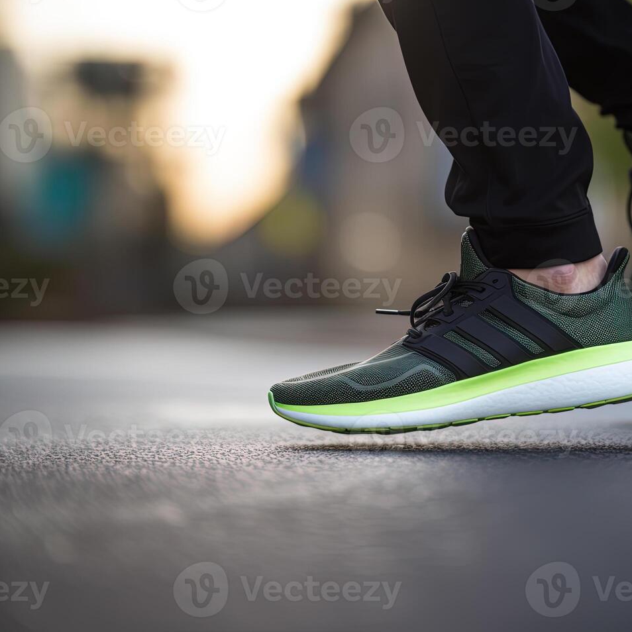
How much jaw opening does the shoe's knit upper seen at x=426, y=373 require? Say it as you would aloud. ten centimetres
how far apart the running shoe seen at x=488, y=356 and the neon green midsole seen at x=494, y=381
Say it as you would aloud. two centimetres
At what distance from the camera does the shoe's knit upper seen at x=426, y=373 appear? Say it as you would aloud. ninety-five centimetres
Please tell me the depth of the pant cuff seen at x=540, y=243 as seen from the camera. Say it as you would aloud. ninety-six centimetres
